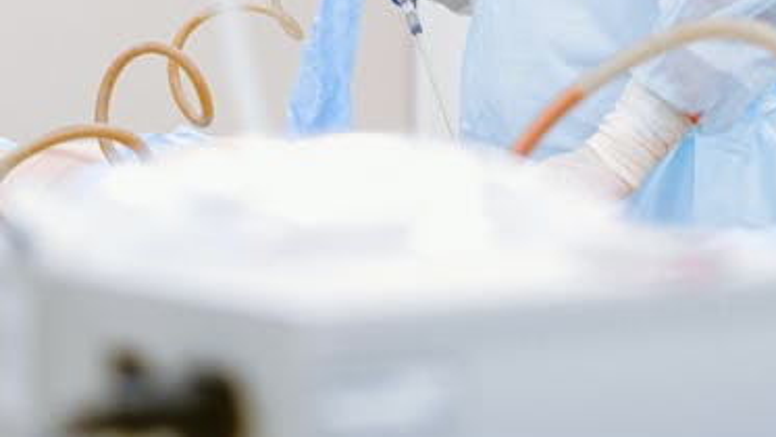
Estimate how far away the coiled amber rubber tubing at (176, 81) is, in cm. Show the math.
Edges: (94, 117), (210, 88)
Actual size ≈ 13.3 cm
Size in pixels = √((210 - 94)² + (117 - 88)²) = 120 px
Focal length ≈ 2030 px
Distance = focal length × actual size / size in pixels = 2030 × 13.3 / 120 = 225.0 cm
